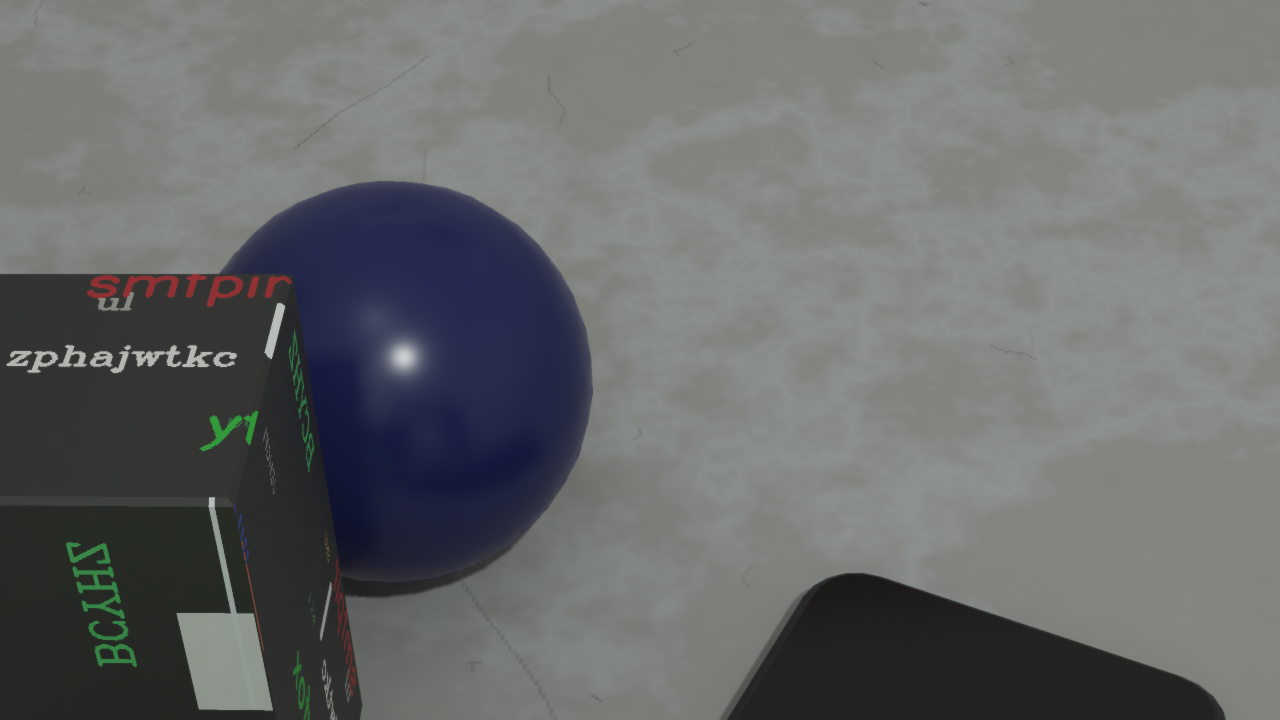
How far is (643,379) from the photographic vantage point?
42.2 cm

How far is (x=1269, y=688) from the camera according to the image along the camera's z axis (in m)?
0.360

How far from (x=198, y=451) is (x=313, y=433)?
4.4 centimetres

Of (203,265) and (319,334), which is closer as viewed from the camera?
(319,334)

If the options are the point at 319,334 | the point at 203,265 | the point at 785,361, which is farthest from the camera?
the point at 203,265

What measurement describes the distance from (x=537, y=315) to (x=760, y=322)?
0.297 ft

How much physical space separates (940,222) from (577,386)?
0.409ft

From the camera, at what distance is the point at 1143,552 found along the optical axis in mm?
384

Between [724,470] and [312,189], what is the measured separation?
0.404 feet

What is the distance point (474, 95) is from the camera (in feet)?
1.635

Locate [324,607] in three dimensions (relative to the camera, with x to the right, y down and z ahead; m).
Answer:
(-0.046, 0.036, 0.328)

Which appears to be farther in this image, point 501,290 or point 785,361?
point 785,361

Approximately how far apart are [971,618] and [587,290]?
0.386 feet

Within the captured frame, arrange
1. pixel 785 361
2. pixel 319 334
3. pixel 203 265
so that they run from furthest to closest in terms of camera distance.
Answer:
pixel 203 265, pixel 785 361, pixel 319 334

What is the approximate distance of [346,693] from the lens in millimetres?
347

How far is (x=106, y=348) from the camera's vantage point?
292 millimetres

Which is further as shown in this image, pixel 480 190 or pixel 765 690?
pixel 480 190

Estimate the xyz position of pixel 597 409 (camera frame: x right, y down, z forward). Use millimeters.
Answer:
(-8, 9, 416)

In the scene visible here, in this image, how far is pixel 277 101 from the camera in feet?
1.636

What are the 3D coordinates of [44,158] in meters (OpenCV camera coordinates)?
(-0.129, -0.044, 0.484)

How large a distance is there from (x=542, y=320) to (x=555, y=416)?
0.051ft

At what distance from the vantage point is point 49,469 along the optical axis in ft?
0.901

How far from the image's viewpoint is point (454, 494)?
34.7 cm
